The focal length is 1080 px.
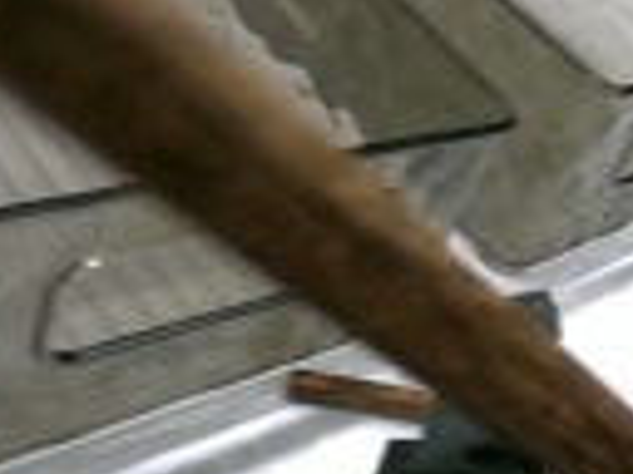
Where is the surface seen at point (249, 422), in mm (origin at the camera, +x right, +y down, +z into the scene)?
(-15, 46, 271)

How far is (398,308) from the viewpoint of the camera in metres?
0.062

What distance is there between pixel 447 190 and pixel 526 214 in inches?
2.90

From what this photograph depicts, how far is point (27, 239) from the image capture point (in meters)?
0.196

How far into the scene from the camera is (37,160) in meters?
0.317

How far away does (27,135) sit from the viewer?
0.324 metres

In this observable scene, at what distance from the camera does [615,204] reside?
35.8 cm

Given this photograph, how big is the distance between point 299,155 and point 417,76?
0.238m

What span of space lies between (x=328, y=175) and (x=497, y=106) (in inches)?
8.58

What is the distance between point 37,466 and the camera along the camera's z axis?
0.247 m

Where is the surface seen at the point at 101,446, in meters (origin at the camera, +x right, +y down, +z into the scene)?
(-0.046, 0.047, 0.254)

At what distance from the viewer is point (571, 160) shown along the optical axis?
0.316m

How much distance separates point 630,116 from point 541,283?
66 millimetres

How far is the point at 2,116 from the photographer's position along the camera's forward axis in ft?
1.070

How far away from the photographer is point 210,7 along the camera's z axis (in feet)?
1.182

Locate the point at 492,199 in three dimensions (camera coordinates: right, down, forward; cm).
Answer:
(5.6, -1.2, 33.9)

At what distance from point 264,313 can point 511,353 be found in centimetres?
19.3
